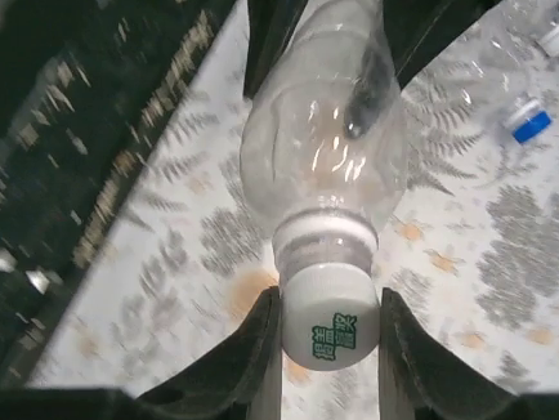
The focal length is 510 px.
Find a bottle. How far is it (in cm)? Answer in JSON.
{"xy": [323, 155], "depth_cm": 15.5}
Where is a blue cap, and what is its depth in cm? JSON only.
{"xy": [539, 121], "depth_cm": 39.1}
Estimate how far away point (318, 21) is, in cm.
18.6
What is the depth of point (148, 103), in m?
0.380
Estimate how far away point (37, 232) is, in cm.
33.5
